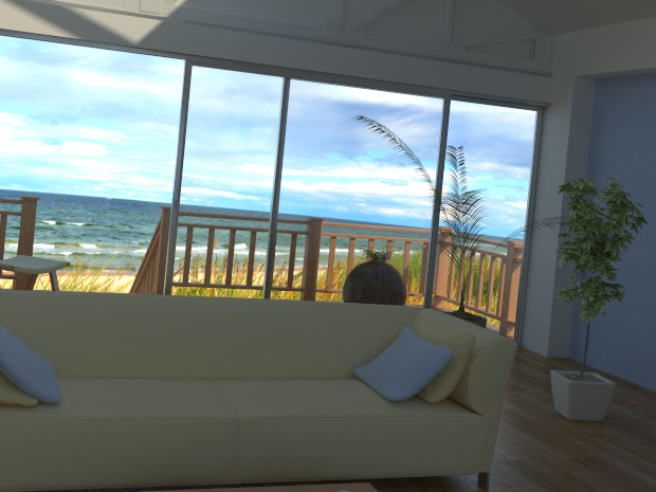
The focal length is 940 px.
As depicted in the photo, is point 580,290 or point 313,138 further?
point 313,138

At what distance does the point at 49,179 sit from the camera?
1267 centimetres

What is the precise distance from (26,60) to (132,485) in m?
9.99

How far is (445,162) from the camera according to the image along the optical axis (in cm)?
731

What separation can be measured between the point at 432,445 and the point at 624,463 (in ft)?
4.14

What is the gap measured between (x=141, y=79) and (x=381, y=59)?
22.0 feet

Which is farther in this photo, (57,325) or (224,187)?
(224,187)

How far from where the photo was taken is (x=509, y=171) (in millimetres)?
7503

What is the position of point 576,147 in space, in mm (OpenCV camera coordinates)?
(1933, -765, 7194)

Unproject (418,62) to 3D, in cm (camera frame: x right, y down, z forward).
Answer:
(68, -139, 702)

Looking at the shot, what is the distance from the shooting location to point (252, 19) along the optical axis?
6622 mm

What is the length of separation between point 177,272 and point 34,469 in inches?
131

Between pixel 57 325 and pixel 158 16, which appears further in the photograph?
pixel 158 16

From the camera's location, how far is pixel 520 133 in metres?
7.50

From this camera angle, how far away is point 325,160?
6.94 m

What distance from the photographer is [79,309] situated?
162 inches

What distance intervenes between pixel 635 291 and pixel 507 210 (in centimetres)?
133

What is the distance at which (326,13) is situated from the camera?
22.5 feet

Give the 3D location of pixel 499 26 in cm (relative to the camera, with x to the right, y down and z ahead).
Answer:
(137, -174, 731)

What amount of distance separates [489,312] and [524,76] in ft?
6.28

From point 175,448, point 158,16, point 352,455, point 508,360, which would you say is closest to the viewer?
point 175,448

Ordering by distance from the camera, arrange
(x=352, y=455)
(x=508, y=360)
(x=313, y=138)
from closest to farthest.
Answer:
(x=352, y=455) → (x=508, y=360) → (x=313, y=138)

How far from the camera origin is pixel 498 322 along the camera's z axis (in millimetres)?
7615
